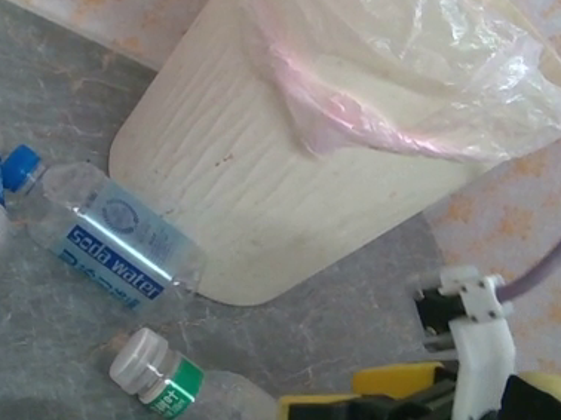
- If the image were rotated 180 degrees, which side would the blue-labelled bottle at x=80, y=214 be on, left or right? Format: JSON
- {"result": "right"}
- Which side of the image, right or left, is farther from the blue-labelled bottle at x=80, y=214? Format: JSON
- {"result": "right"}
